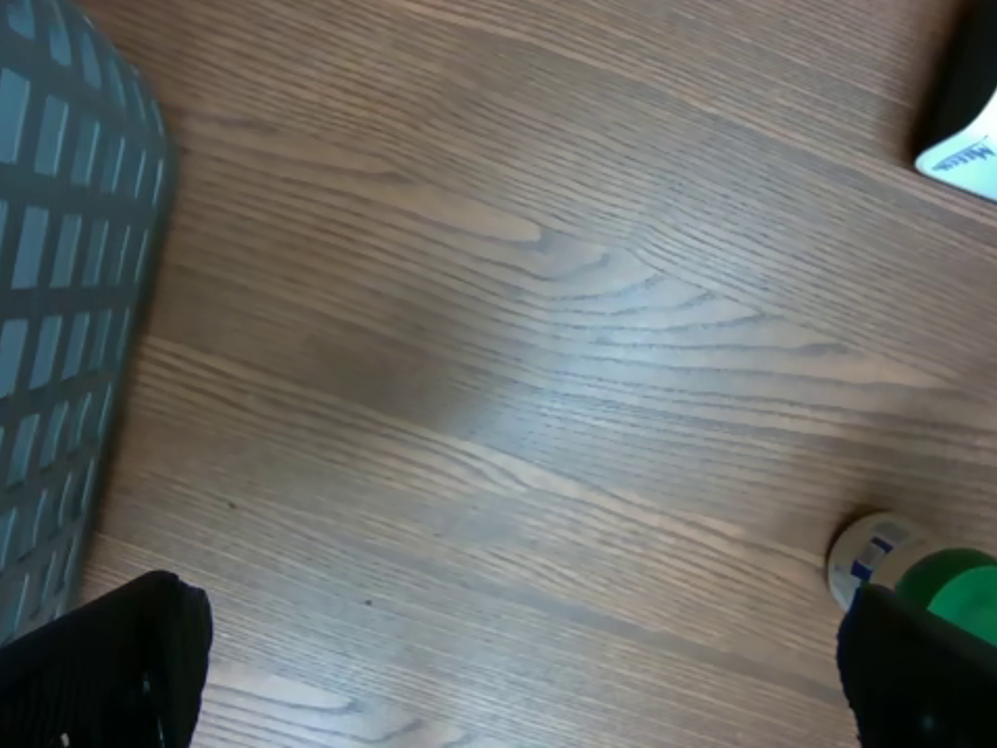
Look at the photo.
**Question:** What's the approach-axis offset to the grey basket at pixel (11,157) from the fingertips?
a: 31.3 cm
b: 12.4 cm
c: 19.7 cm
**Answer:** b

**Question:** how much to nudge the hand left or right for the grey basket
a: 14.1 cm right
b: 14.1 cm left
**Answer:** b

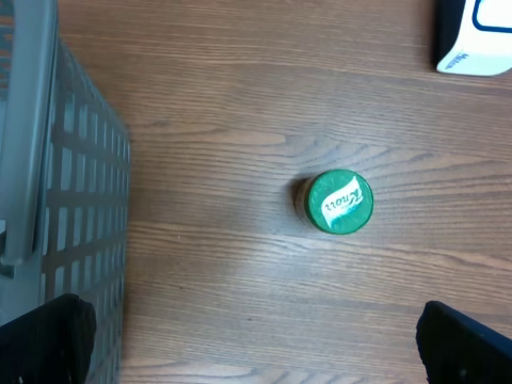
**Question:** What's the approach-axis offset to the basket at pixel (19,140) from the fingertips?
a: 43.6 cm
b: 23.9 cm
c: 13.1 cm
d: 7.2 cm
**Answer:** d

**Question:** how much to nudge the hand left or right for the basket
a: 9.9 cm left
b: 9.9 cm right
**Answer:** a

